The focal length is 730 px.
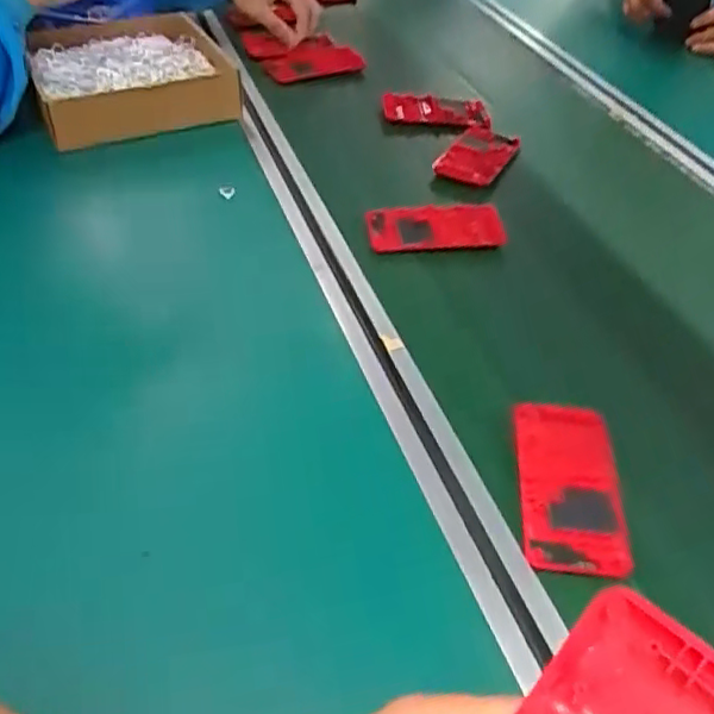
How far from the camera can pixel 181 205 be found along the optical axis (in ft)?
2.332

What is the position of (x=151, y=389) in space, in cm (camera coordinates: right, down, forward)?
(-21.5, 3.4, 76.1)

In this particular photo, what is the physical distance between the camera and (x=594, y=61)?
1218 millimetres

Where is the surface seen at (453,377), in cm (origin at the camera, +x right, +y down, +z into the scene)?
(10.9, 2.3, 81.3)

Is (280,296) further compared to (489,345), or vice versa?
(489,345)

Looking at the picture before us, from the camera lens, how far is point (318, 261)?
0.625 meters

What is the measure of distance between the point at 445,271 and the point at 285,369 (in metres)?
0.196

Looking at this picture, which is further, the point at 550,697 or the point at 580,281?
the point at 580,281

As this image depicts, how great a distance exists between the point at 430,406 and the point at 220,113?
422 millimetres

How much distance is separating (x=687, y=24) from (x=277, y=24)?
0.622 m

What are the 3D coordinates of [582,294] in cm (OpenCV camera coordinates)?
(24.4, -6.8, 78.6)

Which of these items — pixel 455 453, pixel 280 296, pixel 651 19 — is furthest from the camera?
pixel 651 19

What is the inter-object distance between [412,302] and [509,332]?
5.12 inches

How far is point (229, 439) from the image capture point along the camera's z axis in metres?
0.794

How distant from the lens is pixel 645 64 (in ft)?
3.804

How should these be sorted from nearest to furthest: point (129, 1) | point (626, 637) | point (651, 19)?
point (626, 637), point (129, 1), point (651, 19)

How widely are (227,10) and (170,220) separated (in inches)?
16.50

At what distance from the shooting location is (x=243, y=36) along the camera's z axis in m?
1.013

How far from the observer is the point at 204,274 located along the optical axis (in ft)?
2.369

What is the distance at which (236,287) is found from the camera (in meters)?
0.717

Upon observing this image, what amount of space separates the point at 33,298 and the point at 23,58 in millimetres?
238

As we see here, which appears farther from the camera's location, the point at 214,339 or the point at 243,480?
the point at 243,480

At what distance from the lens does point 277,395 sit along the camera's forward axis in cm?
76.8
